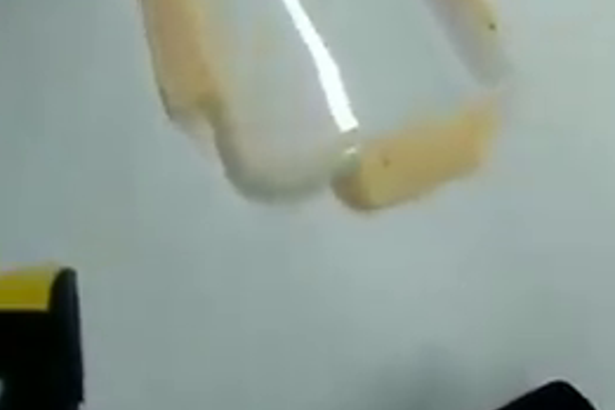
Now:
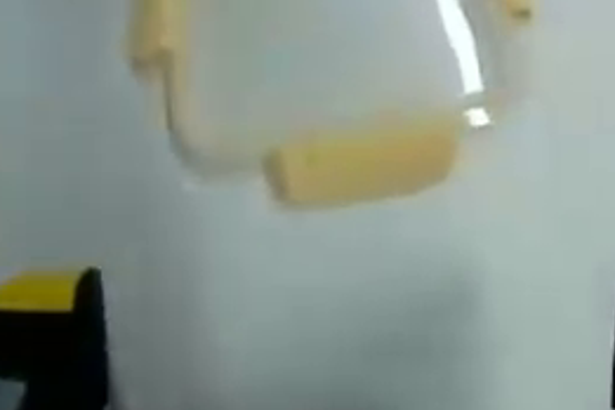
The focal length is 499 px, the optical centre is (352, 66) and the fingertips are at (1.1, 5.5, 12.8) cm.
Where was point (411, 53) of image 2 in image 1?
[422, 69]
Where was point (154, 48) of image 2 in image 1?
[196, 93]
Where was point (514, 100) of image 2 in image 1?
[510, 95]
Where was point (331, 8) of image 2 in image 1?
[346, 40]
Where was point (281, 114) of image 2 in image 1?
[335, 134]
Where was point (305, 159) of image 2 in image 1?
[381, 162]
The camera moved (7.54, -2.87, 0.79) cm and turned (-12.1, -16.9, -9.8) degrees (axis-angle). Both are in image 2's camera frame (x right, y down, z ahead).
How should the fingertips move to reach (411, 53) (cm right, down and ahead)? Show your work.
Same point in image 1: (422, 69)
Lens distortion: small
Without the rotation = (422, 69) rotated by (12.1, 16.9, 9.8) degrees = (594, -16)
Parallax in x = 594 - 411 = 183 px
Pixels from centre = 594 - 352 = 242 px
Depth = (focal length * move right - pixels from centre * move ahead) / parallax = (499 * 7.54 - 242 * 0.79) / 183 = (3762.46 - 191.18) / 183 = 3571.28 / 183 = 19.5 cm
Right of the camera = (x - centre x) * depth / focal length = (411 - 352) * 19.5 / 499 = 2.3 cm
Down from the camera = (y - centre y) * depth / focal length = (53 - 66) * 19.5 / 499 = -0.5 cm
From the fingertips = (right, down, depth) - fingertips = (2.3, -0.5, 19.5) - (1.1, 5.5, 12.8) = (1.2, -6.0, 6.7) cm
Between the fingers? no
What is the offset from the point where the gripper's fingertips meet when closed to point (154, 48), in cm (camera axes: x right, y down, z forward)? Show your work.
Same point in image 1: (196, 93)
Lens distortion: small
Without the rotation = (196, 93) rotated by (12.1, 16.9, 9.8) degrees = (353, -26)
Parallax in x = 353 - 154 = 199 px
Pixels from centre = 353 - 352 = 1 px
Depth = (focal length * move right - pixels from centre * move ahead) / parallax = (499 * 7.54 - 1 * 0.79) / 199 = (3762.46 - 0.79) / 199 = 3761.67 / 199 = 18.9 cm
Right of the camera: about -8.0 cm
Down from the camera: about -0.7 cm
From the fingertips = (right, down, depth) - fingertips = (-8.0, -0.7, 18.9) - (1.1, 5.5, 12.8) = (-9.1, -6.2, 6.1) cm
Between the fingers? no
